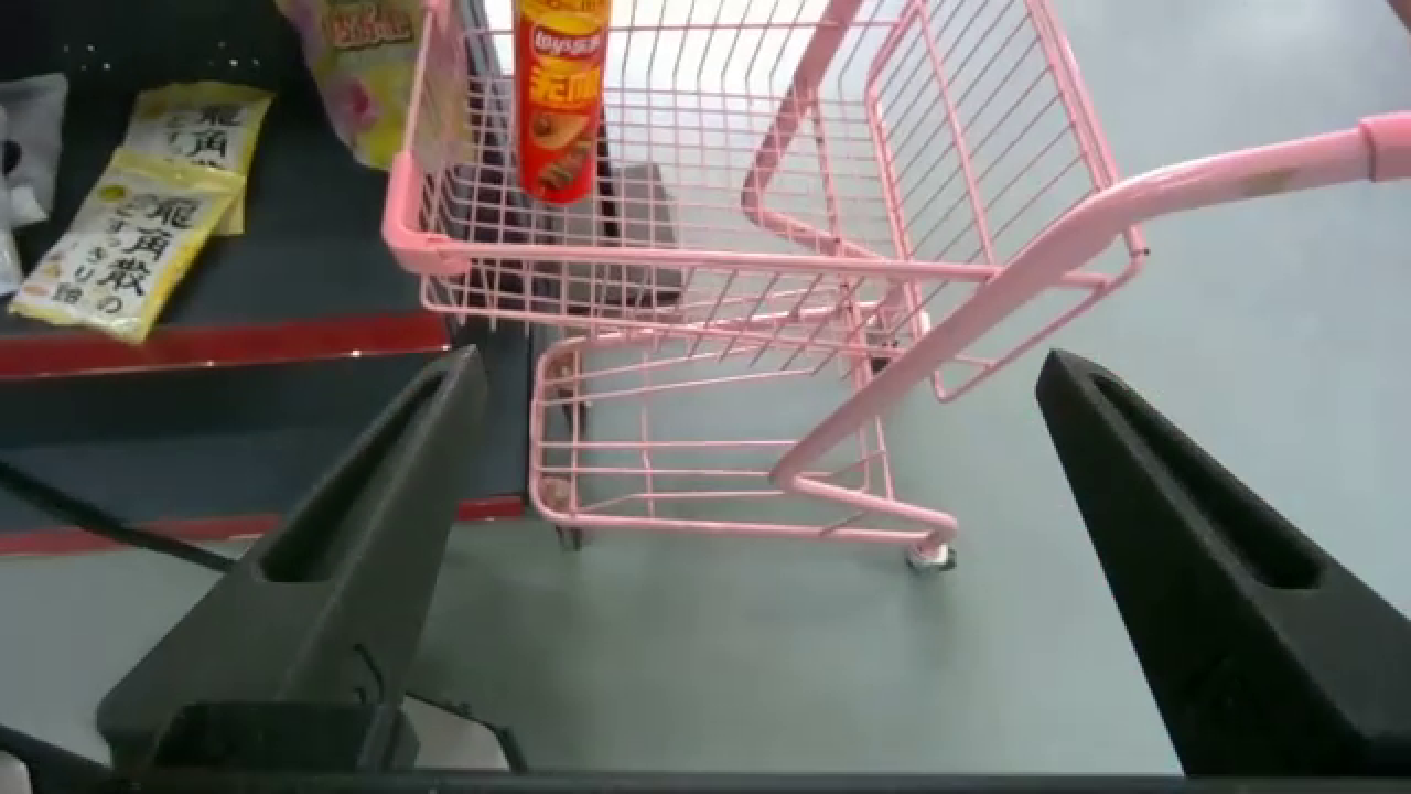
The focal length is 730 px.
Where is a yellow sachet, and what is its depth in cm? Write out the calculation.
Pixel: (100, 285)
Edge pixels: (76, 322), (180, 164)
Apparent span = √((180 − 76)² + (322 − 164)²) = 189 px
Physical span ≈ 17.9 cm
Depth = focal length × physical span / apparent span = 730 × 17.9 / 189 = 69.1 cm
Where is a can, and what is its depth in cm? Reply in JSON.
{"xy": [561, 45], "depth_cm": 47.2}
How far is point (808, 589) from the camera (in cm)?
108.9
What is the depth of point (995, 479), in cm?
116.3
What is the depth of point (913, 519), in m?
0.885
